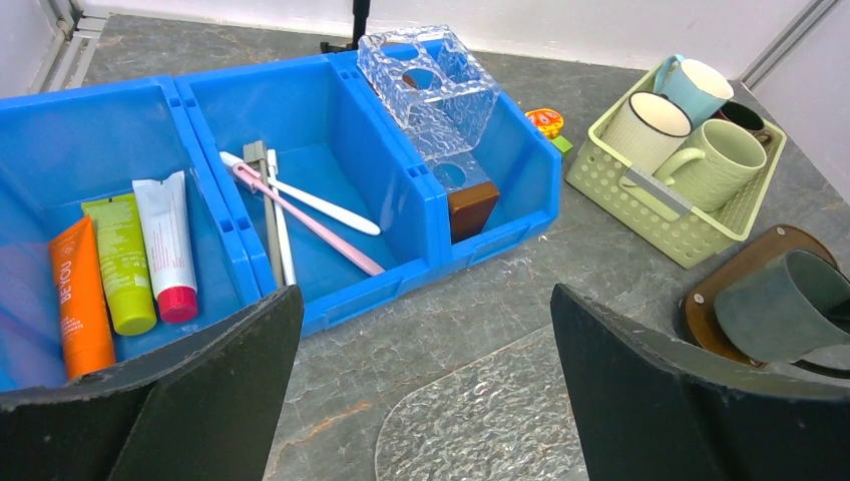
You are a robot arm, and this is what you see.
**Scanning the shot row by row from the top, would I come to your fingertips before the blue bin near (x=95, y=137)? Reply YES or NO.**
NO.

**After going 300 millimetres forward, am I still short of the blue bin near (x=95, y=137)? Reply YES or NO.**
NO

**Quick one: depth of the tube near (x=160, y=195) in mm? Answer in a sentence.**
It's about 406 millimetres away.

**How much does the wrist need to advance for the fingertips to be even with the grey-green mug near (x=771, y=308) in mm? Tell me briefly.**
Approximately 119 millimetres.

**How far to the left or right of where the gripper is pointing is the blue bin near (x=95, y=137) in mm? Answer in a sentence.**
I'd say 282 millimetres to the left.

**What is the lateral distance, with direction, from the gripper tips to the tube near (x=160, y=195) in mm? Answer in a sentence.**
I'd say 253 millimetres to the left.

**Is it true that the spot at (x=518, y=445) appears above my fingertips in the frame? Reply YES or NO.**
NO.

